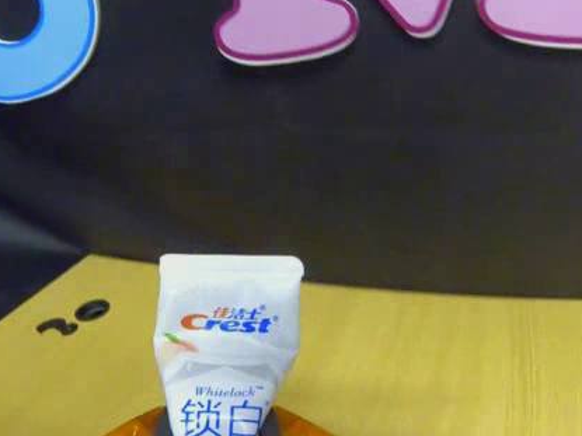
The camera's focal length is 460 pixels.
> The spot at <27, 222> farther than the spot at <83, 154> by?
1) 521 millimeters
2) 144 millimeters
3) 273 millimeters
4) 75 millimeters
2
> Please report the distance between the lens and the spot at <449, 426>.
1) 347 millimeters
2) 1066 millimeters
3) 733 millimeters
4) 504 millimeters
1
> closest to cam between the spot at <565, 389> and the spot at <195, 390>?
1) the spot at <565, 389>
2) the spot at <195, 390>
2
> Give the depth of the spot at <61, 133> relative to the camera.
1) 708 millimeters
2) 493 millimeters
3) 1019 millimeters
2
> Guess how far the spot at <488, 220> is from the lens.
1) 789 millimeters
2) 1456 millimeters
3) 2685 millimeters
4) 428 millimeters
4
